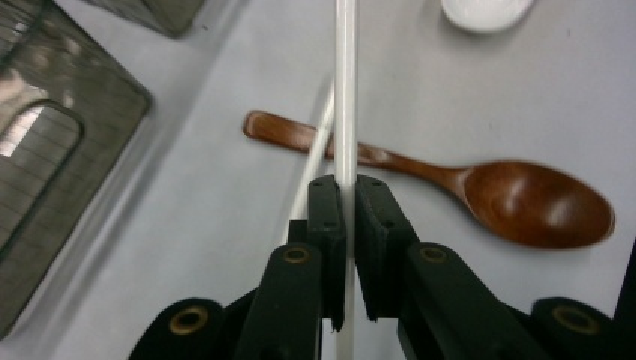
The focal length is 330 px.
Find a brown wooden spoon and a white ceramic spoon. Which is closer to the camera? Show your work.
Brown wooden spoon: at (537, 207), depth ≈ 15.3 cm
White ceramic spoon: at (485, 17), depth ≈ 17.6 cm
Comparison: 15.3 < 17.6
Closer: brown wooden spoon
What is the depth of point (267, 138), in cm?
17.5
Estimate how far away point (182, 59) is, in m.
0.193
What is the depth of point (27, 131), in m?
0.125
